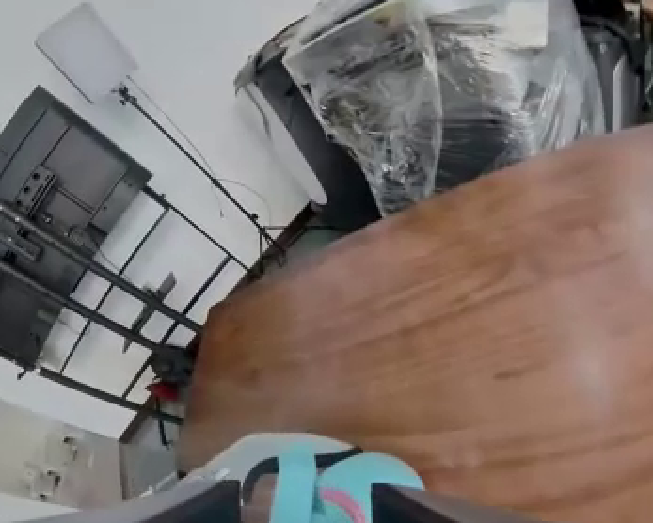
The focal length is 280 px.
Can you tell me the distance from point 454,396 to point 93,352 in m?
1.848

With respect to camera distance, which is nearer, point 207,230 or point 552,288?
point 552,288

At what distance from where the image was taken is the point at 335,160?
1.317 metres

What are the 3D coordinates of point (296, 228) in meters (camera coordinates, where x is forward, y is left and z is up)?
(1.915, 0.196, 0.221)

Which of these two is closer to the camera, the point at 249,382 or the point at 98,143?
the point at 249,382

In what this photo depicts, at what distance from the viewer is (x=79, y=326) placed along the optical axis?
46.94 inches

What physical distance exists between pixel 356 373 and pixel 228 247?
4.804 ft

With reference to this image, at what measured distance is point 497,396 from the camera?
234 mm

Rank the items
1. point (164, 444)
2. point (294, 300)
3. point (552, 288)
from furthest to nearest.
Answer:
point (164, 444) → point (294, 300) → point (552, 288)

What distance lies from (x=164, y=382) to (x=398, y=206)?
6.129ft

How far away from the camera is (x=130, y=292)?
114.4 cm

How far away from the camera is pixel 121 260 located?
1.266 metres

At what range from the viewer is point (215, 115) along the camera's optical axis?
1438 millimetres

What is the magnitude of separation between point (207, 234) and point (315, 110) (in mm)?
1092

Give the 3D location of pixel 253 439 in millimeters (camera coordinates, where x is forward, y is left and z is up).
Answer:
(162, 50, -118)

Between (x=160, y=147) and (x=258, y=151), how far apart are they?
1.769 feet

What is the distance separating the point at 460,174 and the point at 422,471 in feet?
1.977

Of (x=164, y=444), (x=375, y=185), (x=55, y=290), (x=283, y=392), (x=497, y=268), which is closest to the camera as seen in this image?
(x=497, y=268)

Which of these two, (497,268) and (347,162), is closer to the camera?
(497,268)

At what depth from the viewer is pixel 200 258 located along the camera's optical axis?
1.544 meters

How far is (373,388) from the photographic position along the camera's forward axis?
12.17 inches

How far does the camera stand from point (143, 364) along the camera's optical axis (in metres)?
1.498

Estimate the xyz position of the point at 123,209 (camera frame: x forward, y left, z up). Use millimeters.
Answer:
(1155, 909, 283)
